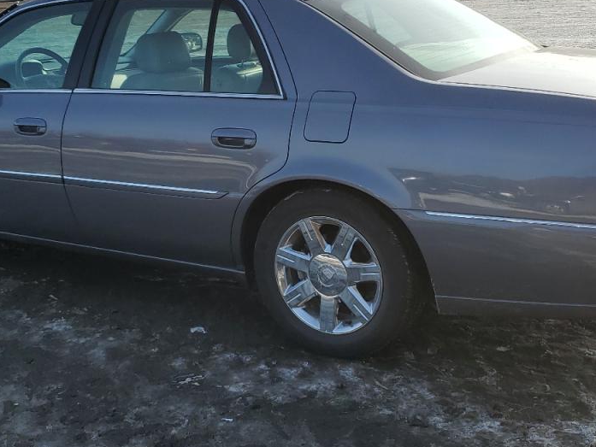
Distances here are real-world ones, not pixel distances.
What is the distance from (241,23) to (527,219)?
156cm

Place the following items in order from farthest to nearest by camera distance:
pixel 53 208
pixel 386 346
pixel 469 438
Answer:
1. pixel 53 208
2. pixel 386 346
3. pixel 469 438

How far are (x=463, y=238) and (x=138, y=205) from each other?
61.9 inches

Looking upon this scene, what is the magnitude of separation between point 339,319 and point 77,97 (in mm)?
1721

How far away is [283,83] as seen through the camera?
351 centimetres

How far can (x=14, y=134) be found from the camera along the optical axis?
422 centimetres

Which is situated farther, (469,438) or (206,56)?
(206,56)

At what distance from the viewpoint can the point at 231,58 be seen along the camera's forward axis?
371cm

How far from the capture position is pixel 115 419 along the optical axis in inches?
124

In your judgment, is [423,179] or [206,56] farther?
[206,56]

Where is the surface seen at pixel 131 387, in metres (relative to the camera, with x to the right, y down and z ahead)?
(-0.69, 0.68, 3.40)

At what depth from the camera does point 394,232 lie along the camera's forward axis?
3365 millimetres

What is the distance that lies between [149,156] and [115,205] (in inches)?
13.6

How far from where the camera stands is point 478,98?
3.14 meters

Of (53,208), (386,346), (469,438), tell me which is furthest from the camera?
(53,208)

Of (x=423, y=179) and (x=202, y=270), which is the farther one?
(x=202, y=270)

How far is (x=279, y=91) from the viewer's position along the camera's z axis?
3513mm

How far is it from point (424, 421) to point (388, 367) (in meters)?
0.45

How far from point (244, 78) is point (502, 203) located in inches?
50.1

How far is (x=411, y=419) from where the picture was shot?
10.3 ft

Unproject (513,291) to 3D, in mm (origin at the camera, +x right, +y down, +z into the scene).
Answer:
(818, 259, 3198)

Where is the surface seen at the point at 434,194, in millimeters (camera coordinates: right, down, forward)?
(521, -112, 3181)

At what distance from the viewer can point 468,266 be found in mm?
3219
